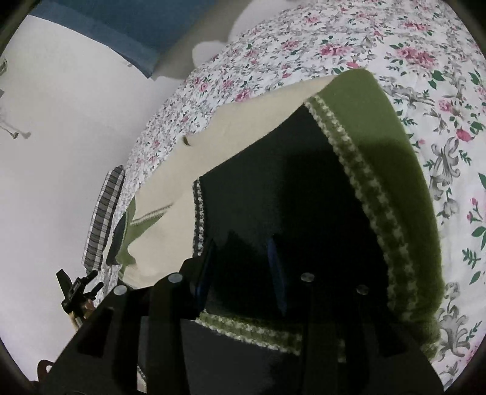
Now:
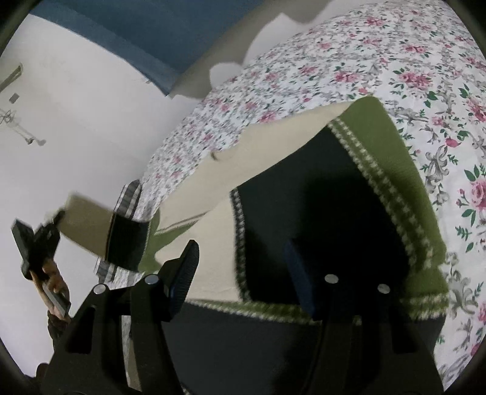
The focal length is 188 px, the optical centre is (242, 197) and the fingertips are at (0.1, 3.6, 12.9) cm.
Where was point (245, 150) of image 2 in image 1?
[216, 133]
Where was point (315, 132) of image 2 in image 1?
[290, 112]
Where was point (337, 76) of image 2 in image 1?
[323, 50]
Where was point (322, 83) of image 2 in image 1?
[304, 57]
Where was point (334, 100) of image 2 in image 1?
[318, 75]
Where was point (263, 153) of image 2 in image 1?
[229, 136]
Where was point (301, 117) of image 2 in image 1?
[277, 94]
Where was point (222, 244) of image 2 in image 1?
[183, 241]
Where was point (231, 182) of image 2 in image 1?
[199, 169]
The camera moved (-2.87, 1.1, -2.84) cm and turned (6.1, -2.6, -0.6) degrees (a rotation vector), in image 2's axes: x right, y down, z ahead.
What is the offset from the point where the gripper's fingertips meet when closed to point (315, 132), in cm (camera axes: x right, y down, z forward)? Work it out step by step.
Match in image 1: (290, 112)
Lens distortion: too large to triangulate
Estimated depth ≈ 17.8 cm
Right of the camera ≈ 7.6 cm
Down from the camera ≈ -6.8 cm
Offset = (right, down, depth) - fingertips = (7.6, -6.8, 17.8) - (0.1, 3.6, 12.9) = (7.5, -10.4, 4.9) cm
Between the fingers? no
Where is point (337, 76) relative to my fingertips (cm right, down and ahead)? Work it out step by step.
Match in image 1: (323, 50)
Lens distortion: too large to triangulate
Estimated depth ≈ 21.1 cm
Right of the camera ≈ 14.2 cm
Down from the camera ≈ -17.9 cm
Offset = (right, down, depth) - fingertips = (14.2, -17.9, 21.1) - (0.1, 3.6, 12.9) = (14.1, -21.5, 8.2) cm
Between the fingers? no
